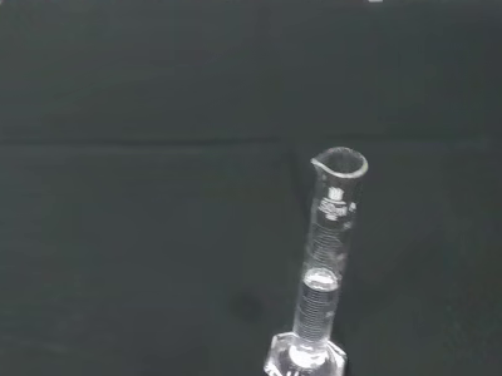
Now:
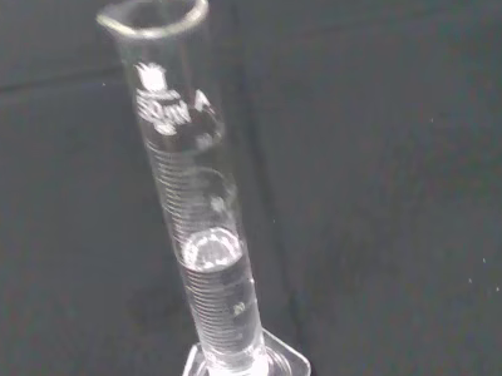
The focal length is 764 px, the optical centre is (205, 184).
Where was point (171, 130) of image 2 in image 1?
[334, 218]
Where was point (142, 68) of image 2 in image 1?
[332, 189]
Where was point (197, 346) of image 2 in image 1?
[277, 336]
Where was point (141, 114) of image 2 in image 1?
[319, 208]
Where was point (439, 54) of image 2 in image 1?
[426, 169]
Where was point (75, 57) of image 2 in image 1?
[171, 124]
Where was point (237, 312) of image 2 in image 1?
[327, 317]
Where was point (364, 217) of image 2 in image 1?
[377, 272]
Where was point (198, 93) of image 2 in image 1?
[352, 203]
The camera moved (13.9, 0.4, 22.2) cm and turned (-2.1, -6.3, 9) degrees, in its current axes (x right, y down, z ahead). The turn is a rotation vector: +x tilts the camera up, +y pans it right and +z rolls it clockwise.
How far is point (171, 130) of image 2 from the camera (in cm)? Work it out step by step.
Same point in image 1: (334, 218)
Lens distortion: small
Corrected for the turn = (334, 218) rotated by (2.1, 6.3, -9) degrees = (424, 163)
Parallax in x = 424 − 171 = 253 px
Pixels from centre = 424 − 205 = 219 px
Depth = (focal length × move right − pixels from centre × move ahead) ÷ parallax = (764 × 13.9 − 219 × 22.2) ÷ 253 = (10619.6 − 4861.8) ÷ 253 = 5757.8 ÷ 253 = 22.8 cm
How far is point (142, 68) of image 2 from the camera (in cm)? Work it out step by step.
Same point in image 1: (332, 189)
Lens distortion: small
Corrected for the turn = (332, 189) rotated by (2.1, 6.3, -9) degrees = (417, 134)
Parallax in x = 417 − 142 = 275 px
Pixels from centre = 417 − 205 = 212 px
Depth = (focal length × move right − pixels from centre × move ahead) ÷ parallax = (764 × 13.9 − 212 × 22.2) ÷ 275 = (10619.6 − 4706.4) ÷ 275 = 5913.2 ÷ 275 = 21.5 cm
